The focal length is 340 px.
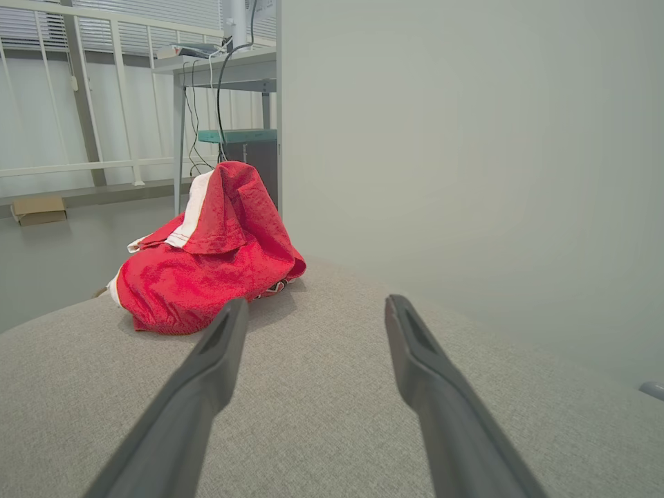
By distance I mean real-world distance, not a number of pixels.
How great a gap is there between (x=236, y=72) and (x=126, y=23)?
112.0 centimetres

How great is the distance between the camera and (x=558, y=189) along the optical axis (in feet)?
1.86

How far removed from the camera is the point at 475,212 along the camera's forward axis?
66.7cm

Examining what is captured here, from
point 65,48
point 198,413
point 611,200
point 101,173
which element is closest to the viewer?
point 198,413

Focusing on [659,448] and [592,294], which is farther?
[592,294]

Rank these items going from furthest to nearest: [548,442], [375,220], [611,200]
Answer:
[375,220] → [611,200] → [548,442]

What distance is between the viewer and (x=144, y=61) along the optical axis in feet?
5.91

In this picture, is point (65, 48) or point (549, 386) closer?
point (549, 386)

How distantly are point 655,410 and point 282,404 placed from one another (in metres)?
0.33

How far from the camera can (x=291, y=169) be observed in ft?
3.22

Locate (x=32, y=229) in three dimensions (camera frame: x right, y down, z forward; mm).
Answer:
(-1469, -93, 1572)

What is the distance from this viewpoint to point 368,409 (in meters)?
0.27

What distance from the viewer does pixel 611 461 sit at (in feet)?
0.79

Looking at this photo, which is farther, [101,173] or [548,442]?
[101,173]

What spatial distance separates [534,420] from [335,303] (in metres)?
0.23

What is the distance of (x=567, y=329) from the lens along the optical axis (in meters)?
0.60

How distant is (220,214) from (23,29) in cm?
194.2

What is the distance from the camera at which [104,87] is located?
1729 millimetres

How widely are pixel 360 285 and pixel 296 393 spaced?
0.768ft

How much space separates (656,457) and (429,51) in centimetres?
65.8

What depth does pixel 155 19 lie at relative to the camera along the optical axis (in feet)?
5.63

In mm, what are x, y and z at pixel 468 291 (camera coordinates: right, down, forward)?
(277, 88, 715)

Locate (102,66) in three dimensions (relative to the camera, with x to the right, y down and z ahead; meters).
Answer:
(-1.199, -0.957, 1.697)
